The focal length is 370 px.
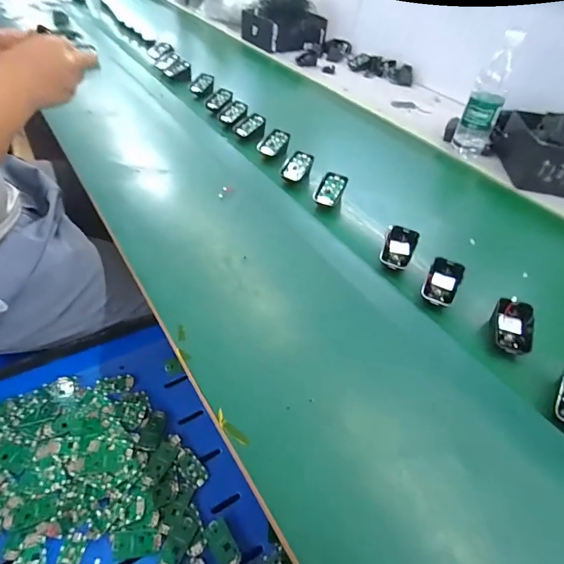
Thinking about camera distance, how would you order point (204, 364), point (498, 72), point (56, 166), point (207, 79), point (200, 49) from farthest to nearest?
point (200, 49), point (207, 79), point (56, 166), point (498, 72), point (204, 364)

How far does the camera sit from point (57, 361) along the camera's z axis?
640 mm

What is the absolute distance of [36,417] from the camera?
1.966 feet

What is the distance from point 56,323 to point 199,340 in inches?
9.18

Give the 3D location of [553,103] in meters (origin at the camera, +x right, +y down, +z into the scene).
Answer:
(0.659, -0.432, 0.901)

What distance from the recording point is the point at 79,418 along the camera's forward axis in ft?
1.97

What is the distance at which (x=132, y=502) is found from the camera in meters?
0.53

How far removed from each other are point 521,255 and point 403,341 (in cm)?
58.9

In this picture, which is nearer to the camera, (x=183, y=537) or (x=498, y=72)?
(x=183, y=537)

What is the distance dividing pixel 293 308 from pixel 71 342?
382mm

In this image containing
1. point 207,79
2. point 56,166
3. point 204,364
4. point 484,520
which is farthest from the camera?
point 207,79

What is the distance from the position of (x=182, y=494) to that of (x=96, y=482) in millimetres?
127

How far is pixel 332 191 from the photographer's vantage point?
648mm

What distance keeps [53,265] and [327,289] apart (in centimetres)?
43.6

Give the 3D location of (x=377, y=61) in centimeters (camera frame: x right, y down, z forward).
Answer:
(30.4, -70.1, 118.3)

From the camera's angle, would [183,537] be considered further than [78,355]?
No

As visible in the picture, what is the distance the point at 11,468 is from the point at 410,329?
61.6cm

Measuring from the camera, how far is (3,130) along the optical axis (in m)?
0.44

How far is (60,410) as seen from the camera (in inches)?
23.85

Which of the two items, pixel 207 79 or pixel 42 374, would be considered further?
pixel 207 79

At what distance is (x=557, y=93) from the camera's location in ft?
2.92

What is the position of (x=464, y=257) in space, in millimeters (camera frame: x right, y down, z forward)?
(494, -65, 1004)

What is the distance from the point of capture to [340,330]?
1.860 feet
